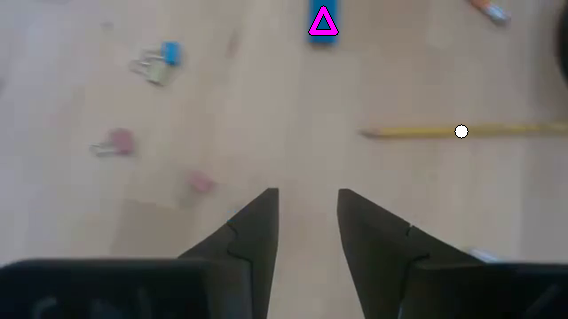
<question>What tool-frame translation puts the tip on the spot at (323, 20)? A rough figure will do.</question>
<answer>19 millimeters right, 77 millimeters up and 136 millimeters forward</answer>
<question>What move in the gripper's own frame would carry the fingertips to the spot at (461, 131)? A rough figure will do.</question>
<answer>121 millimeters right, 1 millimeter up and 109 millimeters forward</answer>
